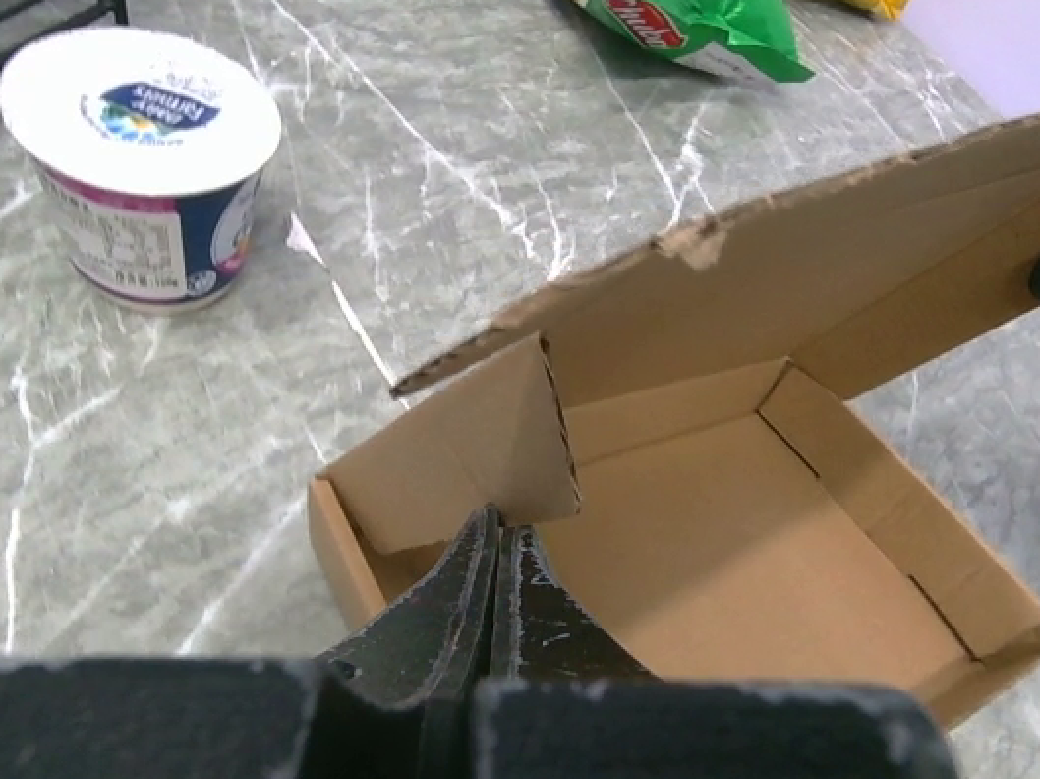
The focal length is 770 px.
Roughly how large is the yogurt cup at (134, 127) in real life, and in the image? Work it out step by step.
Real size ≈ 8.1 cm
Edges: (91, 282), (161, 34)
Size in pixels = √((161 − 91)² + (282 − 34)²) = 258 px
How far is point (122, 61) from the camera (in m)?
0.230
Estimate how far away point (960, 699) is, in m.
0.274
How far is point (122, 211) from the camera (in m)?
0.211
